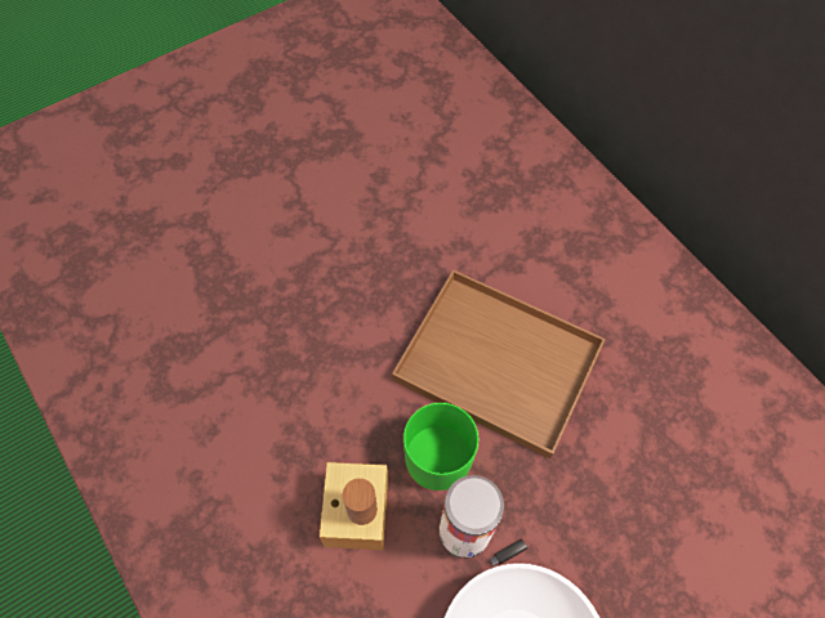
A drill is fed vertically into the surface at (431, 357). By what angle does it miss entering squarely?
0 degrees
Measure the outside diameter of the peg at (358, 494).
3 centimeters
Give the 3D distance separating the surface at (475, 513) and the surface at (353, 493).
11 centimeters
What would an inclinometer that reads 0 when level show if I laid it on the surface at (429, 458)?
0 degrees
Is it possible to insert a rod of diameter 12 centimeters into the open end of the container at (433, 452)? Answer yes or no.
No
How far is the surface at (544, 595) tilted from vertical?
39 degrees
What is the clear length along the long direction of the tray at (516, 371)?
19 centimeters
